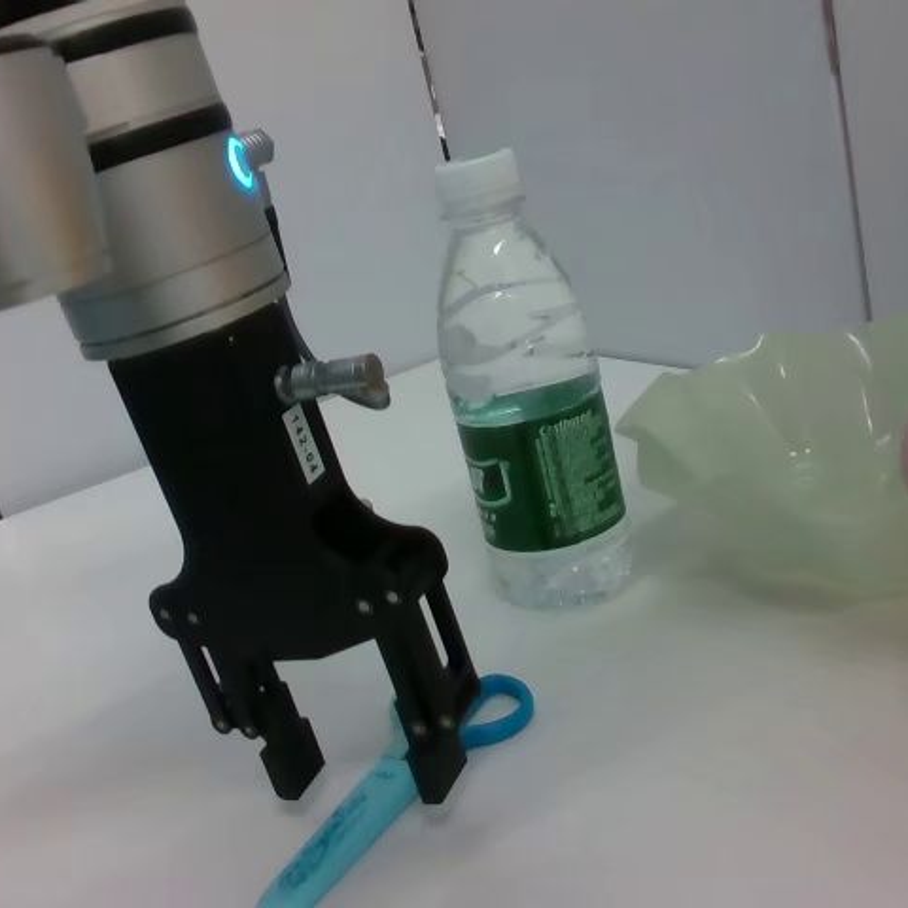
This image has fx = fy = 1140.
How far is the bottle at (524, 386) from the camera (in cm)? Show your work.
Physical size ≈ 17.5 cm
Edges: (468, 159), (579, 603)
Size in the image = √((579 - 468)² + (603 - 159)²) = 458 px
Depth = focal length · physical size / size in the image = 1140 · 17.5 / 458 = 43.6 cm
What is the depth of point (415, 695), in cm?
31.4
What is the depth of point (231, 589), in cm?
31.0
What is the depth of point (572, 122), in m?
0.743
